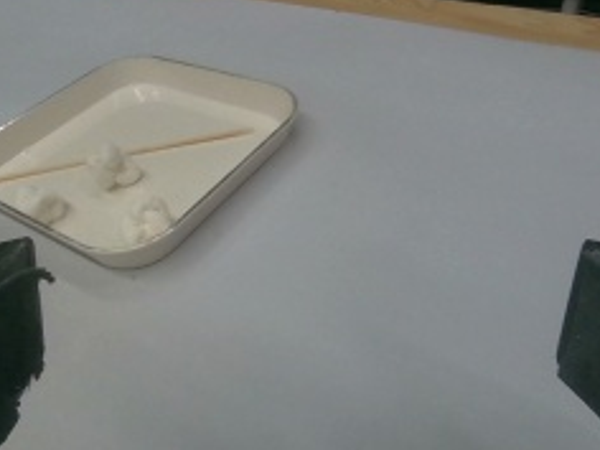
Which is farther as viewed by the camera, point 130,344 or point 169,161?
point 169,161

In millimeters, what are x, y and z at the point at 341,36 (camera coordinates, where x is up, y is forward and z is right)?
(135, 403, 29)

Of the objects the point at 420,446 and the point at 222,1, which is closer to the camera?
the point at 420,446

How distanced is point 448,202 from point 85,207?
0.587ft

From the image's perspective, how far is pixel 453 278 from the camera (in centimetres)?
23.0

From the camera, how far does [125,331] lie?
0.712ft

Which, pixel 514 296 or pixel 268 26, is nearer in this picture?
pixel 514 296

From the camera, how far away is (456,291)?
0.23 m

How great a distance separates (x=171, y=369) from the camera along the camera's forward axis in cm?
20.4

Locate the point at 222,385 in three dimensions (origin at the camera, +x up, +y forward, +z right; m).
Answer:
(-0.058, 0.198, -0.028)

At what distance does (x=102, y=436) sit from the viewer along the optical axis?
184 millimetres

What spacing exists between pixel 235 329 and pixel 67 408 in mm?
68

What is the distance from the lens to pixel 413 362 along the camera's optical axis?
20.2 cm

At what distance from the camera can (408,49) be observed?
1.246 feet

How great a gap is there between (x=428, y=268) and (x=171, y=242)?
110 mm

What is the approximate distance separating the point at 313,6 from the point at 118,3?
0.581 feet

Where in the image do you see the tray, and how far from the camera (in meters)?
(202,100), 0.346 meters

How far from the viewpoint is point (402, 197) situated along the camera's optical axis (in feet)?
0.88
